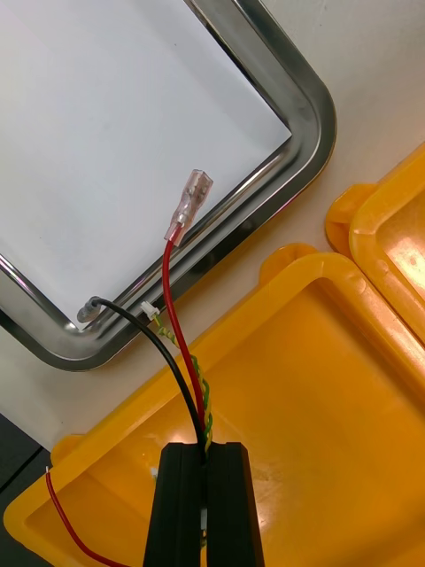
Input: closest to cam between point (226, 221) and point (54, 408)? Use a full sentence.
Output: Out of point (226, 221) and point (54, 408), closest to the camera is point (226, 221).
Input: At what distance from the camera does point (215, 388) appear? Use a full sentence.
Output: The picture puts point (215, 388) at a depth of 28.8 centimeters.
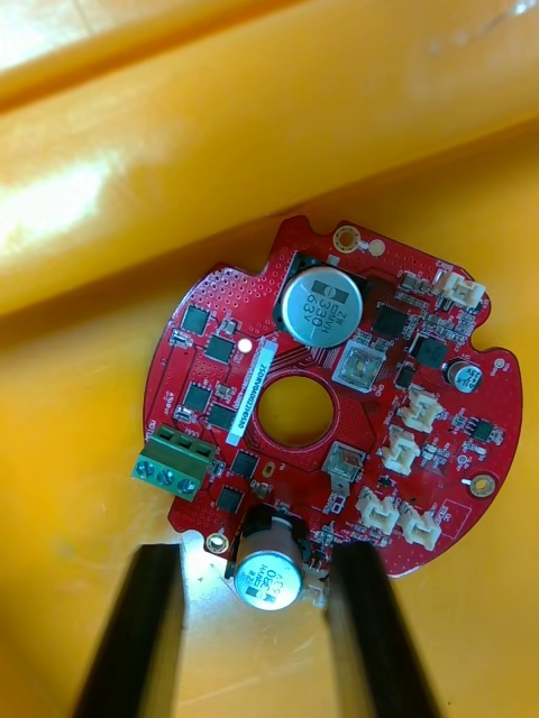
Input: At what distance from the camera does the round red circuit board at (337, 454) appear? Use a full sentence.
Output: The picture puts the round red circuit board at (337, 454) at a depth of 10.5 centimeters.
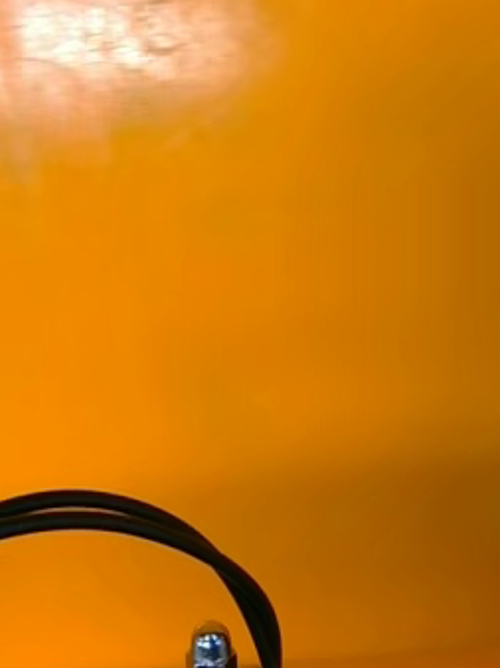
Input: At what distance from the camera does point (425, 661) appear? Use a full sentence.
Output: The picture puts point (425, 661) at a depth of 19.3 centimeters.
